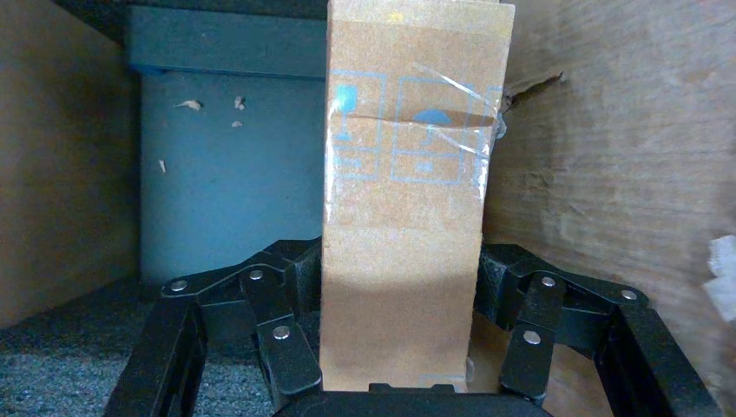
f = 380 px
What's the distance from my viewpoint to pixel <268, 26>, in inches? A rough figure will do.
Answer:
10 inches
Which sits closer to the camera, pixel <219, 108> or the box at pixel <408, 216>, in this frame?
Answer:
the box at pixel <408, 216>
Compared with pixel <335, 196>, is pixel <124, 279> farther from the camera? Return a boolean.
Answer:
true
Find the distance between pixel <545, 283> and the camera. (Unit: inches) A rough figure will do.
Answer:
4 inches
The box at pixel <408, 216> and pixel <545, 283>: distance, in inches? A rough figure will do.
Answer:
2 inches
